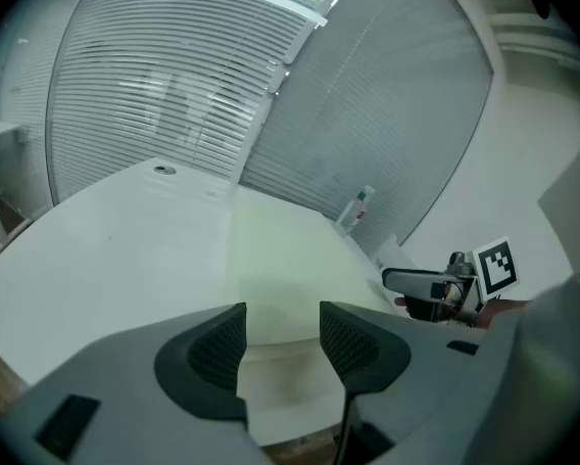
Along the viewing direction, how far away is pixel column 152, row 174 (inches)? 12.0 inches or so.
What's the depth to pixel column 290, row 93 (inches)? About 15.3 inches.
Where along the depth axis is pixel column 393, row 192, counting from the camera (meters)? Somewhere near 0.696 meters.
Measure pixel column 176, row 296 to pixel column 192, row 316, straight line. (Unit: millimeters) Estimated: 122 millimeters.
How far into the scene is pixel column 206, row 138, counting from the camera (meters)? Roughly 0.411 meters from the viewpoint.
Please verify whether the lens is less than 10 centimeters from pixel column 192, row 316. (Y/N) Y
